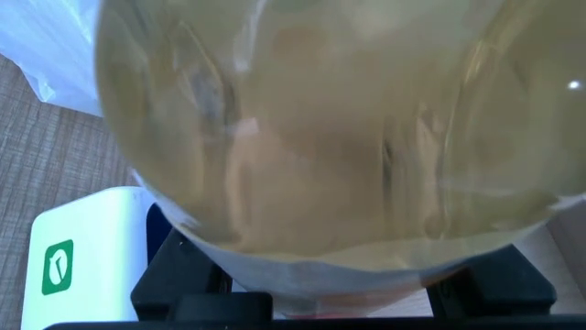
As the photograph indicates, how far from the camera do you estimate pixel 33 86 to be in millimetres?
136

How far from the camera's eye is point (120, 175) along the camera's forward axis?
161 millimetres

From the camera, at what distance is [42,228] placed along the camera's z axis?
11.7 cm

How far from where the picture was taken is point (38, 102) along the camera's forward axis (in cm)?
13.7

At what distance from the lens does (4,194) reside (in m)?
0.116

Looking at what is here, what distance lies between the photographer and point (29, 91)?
136mm
